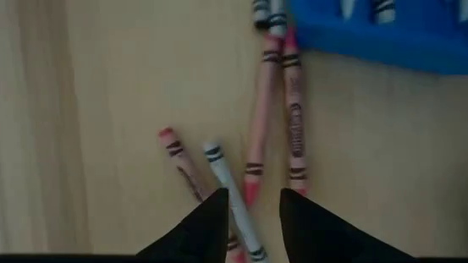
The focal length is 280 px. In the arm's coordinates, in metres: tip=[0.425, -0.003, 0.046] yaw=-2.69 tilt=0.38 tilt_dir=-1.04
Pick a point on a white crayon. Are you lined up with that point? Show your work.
White crayon: at (239, 208)
Going straight down, the gripper lands at: (253, 191)
Offset right in the picture ≈ -0.008 m
Offset up in the picture ≈ -0.009 m
Picture right, in the arm's axes = (cos(yaw), sin(yaw)) = (cos(-2.69), sin(-2.69)) = (-0.900, -0.436)
Picture up, in the arm's axes = (-sin(yaw), cos(yaw)) = (0.436, -0.900)
Move = offset right * picture right + offset up * picture up = -0.008 * (-0.900, -0.436) + (-0.009) * (0.436, -0.900) = (0.003, 0.012) m
Target = tip + move = (0.425, -0.003) + (0.003, 0.012) = (0.428, 0.009) m
Distance to move = sqrt(0.003^2 + 0.012^2) = 0.012 m
Lined up (within 0.02 m)? 0.012 < 0.02, so yes
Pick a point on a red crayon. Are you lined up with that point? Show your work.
Red crayon: at (181, 161)
Going straight down, the gripper lands at: (253, 191)
Offset right in the picture ≈ -0.040 m
Offset up in the picture ≈ 0.017 m
Picture right, in the arm's axes = (cos(yaw), sin(yaw)) = (cos(-2.69), sin(-2.69)) = (-0.900, -0.436)
Picture up, in the arm's axes = (-sin(yaw), cos(yaw)) = (0.436, -0.900)
Move = offset right * picture right + offset up * picture up = -0.040 * (-0.900, -0.436) + 0.017 * (0.436, -0.900) = (0.043, 0.002) m
Target = tip + move = (0.425, -0.003) + (0.043, 0.002) = (0.468, -0.001) m
Distance to move = sqrt(0.043^2 + 0.002^2) = 0.043 m
Lined up (within 0.02 m)? 0.043 >= 0.02, so no
